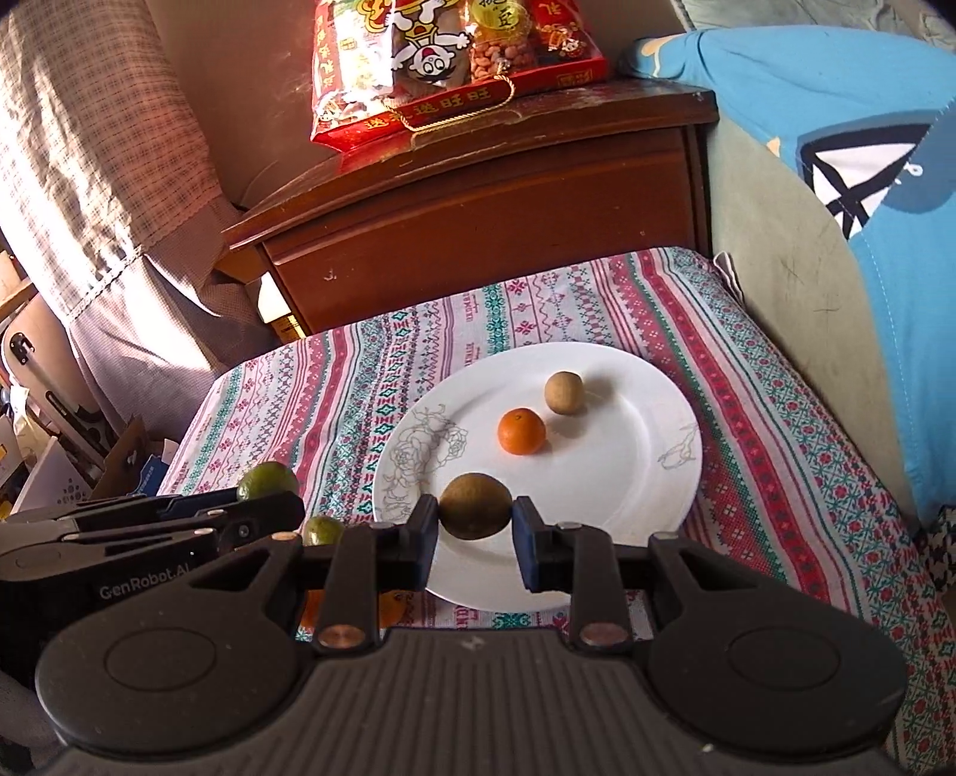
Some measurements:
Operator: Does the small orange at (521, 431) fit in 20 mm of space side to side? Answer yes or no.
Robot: No.
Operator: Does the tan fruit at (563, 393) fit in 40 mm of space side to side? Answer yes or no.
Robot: Yes.
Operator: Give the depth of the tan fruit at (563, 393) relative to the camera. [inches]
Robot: Approximately 11.0 in.
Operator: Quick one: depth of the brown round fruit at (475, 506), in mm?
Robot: Approximately 138 mm.
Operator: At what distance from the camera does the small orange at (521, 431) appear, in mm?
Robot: Approximately 265 mm.
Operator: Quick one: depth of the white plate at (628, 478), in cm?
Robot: Approximately 24.0 cm.
